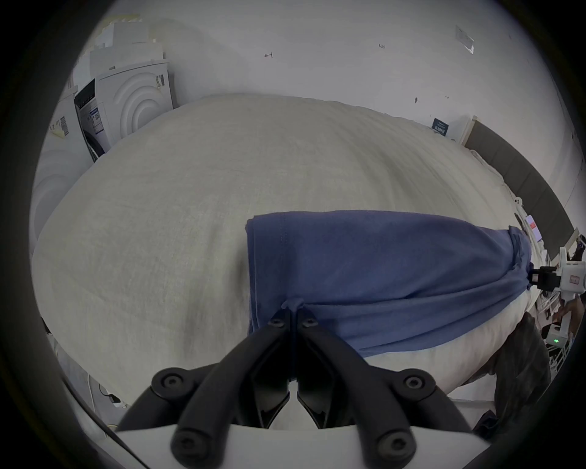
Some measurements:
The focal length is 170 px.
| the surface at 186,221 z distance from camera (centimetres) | 15.1 |
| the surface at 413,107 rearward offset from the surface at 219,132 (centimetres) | 47.9 |
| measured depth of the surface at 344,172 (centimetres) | 23.0 |
